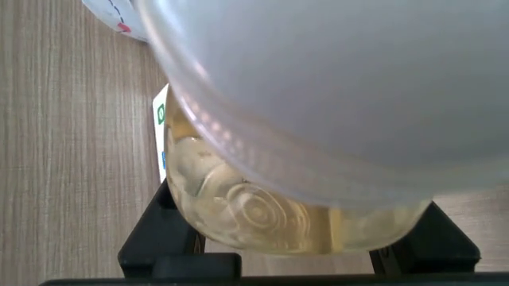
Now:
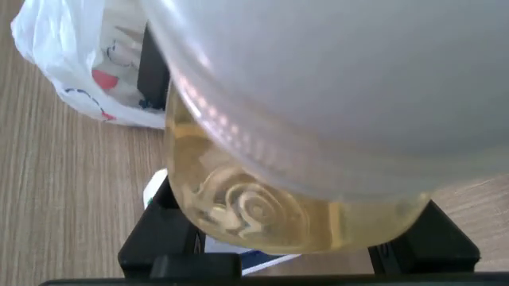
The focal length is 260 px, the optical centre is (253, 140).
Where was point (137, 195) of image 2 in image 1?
[145, 103]
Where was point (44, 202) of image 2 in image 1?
[67, 94]
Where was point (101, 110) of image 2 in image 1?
[120, 19]
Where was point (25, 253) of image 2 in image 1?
[56, 131]
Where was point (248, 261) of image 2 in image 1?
hidden
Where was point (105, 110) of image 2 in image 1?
[124, 20]
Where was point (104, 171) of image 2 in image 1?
[118, 77]
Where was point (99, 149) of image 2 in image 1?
[113, 57]
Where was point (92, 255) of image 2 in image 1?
[109, 143]
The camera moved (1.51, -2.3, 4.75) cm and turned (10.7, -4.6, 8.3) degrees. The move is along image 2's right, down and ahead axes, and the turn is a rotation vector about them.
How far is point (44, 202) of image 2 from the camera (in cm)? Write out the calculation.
Same point in image 1: (67, 94)
Lens distortion: small
Without the rotation = (67, 94) rotated by (-10.7, 4.6, -8.3) degrees = (97, 168)
Shift in x = 97 − 44 = 53 px
Pixels from centre = 97 − 253 = -156 px
Depth = (focal length × move right − pixels from centre × move ahead) / shift = (260 × 1.51 − (-156) × 4.75) / 53 = (392.6 − (-741)) / 53 = 1133.6 / 53 = 21.4 cm
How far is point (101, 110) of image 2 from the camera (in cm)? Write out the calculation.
Same point in image 1: (120, 19)
Lens distortion: small
Without the rotation = (120, 19) rotated by (-10.7, 4.6, -8.3) degrees = (141, 94)
Shift in x = 141 − 101 = 40 px
Pixels from centre = 141 − 253 = -112 px
Depth = (focal length × move right − pixels from centre × move ahead) / shift = (260 × 1.51 − (-112) × 4.75) / 40 = (392.6 − (-532)) / 40 = 924.6 / 40 = 23.1 cm
